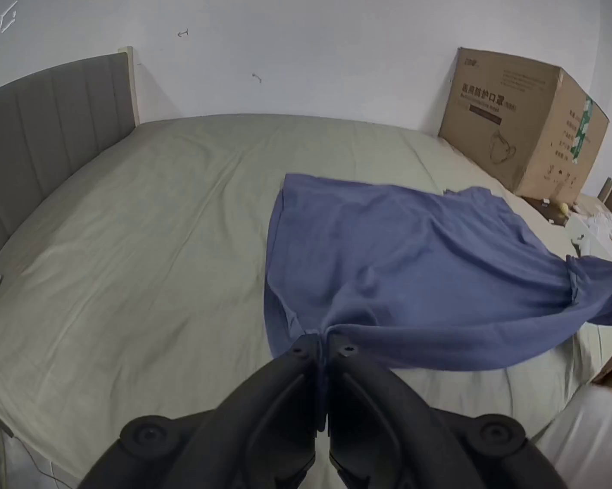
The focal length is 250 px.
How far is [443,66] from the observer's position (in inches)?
33.15

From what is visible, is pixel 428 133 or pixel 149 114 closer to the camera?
pixel 149 114

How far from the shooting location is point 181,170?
0.526 meters

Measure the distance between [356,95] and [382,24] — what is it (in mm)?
366

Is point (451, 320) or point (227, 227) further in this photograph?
point (227, 227)

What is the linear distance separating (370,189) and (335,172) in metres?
0.121

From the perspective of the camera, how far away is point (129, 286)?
27.8 centimetres

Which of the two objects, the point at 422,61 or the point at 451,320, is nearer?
the point at 451,320

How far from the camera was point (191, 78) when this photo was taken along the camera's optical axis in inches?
32.86

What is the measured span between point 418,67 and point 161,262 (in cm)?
123.9

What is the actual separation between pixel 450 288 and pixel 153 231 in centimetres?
47.3

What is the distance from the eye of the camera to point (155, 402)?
0.182 meters

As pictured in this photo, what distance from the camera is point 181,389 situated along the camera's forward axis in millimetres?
198

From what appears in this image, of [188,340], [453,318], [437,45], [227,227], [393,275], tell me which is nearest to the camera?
[188,340]

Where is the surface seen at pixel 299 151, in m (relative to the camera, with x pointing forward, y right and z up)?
(0.647, -0.020, 0.258)

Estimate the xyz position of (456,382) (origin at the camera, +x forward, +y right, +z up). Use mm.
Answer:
(217, 168, -161)

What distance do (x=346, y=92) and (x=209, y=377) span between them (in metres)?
1.131

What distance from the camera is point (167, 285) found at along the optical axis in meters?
0.288

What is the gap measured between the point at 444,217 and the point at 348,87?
2.712 feet

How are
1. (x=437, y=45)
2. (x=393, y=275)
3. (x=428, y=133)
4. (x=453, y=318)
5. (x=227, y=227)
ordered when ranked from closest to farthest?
(x=453, y=318), (x=393, y=275), (x=227, y=227), (x=437, y=45), (x=428, y=133)

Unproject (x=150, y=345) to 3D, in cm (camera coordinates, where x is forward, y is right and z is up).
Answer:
(22.5, -17.5, -11.3)

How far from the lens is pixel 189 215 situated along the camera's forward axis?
39.9cm

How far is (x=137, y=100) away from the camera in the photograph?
0.845 metres
